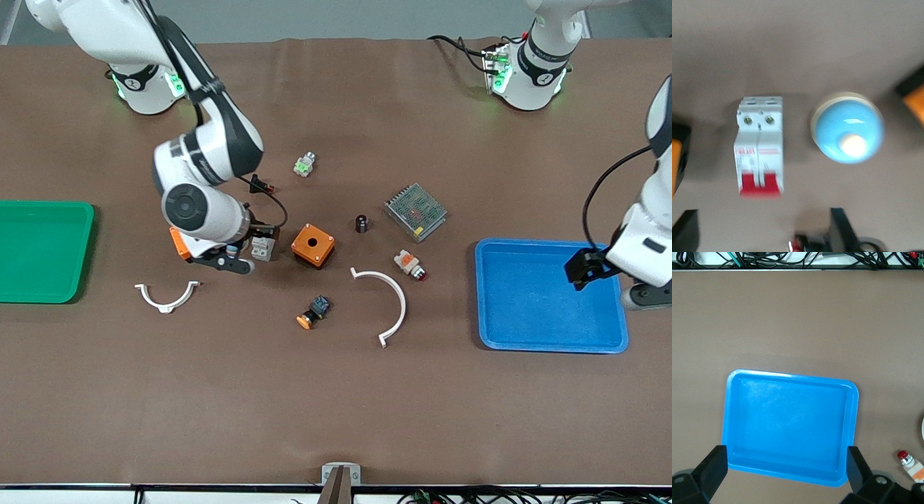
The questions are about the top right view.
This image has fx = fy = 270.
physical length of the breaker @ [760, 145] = 8.8 centimetres
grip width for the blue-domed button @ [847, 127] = 6.3 centimetres
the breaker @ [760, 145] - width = 3.7 centimetres
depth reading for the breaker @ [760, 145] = 20.1 centimetres
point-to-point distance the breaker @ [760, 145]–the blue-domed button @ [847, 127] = 7.4 centimetres
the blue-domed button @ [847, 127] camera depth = 22.0 centimetres
